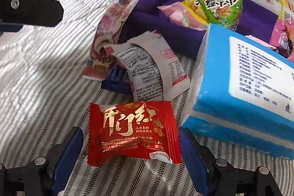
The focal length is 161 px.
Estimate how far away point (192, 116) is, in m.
0.11
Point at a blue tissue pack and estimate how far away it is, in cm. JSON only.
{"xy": [254, 93], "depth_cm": 8.6}
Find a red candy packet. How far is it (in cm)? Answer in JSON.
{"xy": [135, 132], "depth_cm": 10.6}
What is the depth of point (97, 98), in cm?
15.4
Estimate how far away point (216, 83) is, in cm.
9.3
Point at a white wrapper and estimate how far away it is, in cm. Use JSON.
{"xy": [150, 67], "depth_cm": 12.9}
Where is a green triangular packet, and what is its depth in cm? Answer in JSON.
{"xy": [220, 5], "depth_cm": 15.9}
